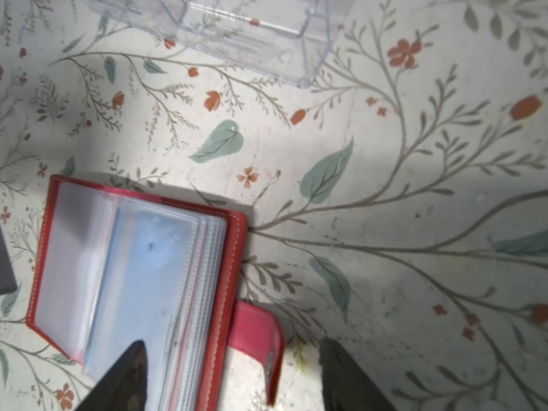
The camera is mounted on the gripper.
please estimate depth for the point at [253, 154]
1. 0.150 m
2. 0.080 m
1.
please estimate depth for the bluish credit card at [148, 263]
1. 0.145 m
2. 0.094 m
1.
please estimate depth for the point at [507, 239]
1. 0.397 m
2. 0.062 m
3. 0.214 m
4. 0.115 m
4.
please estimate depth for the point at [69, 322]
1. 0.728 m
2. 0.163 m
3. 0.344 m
2.
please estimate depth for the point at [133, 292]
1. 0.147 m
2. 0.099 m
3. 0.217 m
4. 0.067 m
1.
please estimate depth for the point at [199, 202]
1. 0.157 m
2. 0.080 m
1.
